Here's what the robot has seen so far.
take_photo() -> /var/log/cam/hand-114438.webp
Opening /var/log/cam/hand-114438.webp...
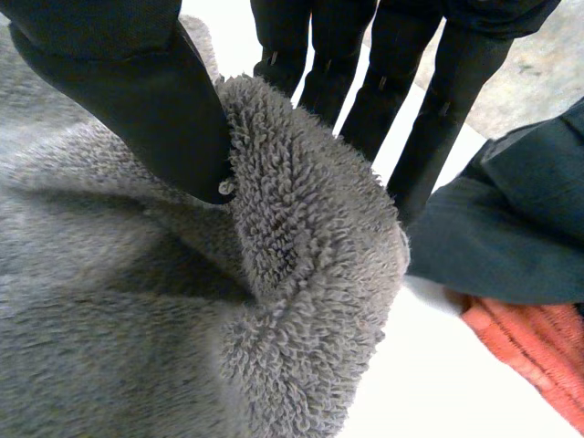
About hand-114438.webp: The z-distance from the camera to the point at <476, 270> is 217 mm.
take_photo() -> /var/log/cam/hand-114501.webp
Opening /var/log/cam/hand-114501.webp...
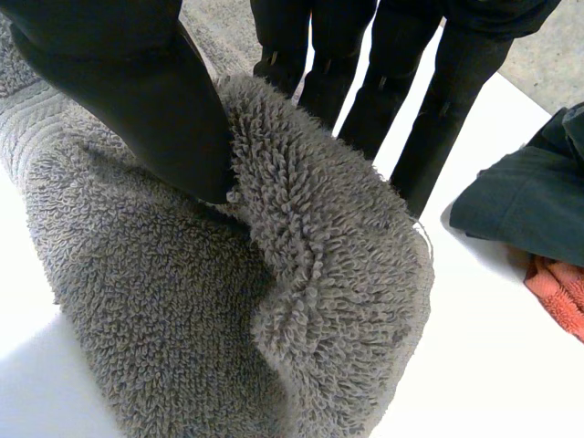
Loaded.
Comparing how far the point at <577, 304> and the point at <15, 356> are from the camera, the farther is the point at <577, 304>.
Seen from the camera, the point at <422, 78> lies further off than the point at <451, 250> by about 158 mm.
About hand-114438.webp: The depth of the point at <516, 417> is 228 mm.
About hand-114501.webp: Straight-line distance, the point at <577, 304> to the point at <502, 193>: 90 mm.
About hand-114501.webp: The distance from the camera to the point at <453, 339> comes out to 207 mm.
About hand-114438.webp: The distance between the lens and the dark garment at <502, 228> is 233 mm.
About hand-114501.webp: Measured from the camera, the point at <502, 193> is 237 mm away.
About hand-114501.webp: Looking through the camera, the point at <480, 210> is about 238 mm away.
